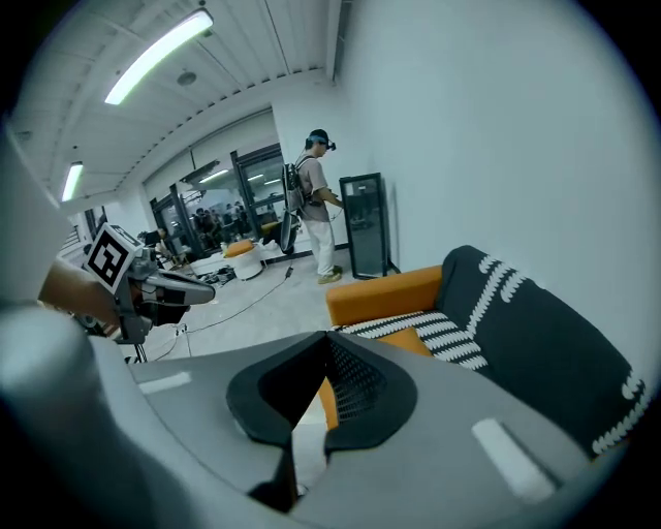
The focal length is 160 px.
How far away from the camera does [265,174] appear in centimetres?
249.8

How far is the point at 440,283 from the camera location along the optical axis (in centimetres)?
63.6

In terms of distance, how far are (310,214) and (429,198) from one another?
1.078 meters

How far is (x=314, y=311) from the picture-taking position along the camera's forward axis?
143.4 cm

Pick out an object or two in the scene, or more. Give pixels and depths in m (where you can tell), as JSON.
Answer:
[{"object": "dark backrest", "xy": [536, 332]}, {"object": "orange armrest", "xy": [388, 291], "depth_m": 0.648}]

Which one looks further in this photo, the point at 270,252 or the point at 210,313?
the point at 270,252

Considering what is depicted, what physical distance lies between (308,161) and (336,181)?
3.383 ft

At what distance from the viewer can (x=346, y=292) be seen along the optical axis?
2.186 feet

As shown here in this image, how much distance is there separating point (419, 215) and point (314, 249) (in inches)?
47.31

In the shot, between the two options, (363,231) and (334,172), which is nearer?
(363,231)

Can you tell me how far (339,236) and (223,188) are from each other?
2.443 metres

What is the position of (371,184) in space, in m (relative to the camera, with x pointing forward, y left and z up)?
(1.254, -0.364, 0.676)

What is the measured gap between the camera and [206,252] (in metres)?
2.951

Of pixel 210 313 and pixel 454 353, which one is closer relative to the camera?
pixel 454 353

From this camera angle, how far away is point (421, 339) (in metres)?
0.528

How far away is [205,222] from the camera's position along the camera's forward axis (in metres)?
2.805

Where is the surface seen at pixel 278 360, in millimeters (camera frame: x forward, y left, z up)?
(64, 24, -45)

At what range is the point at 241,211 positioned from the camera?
274.8 cm
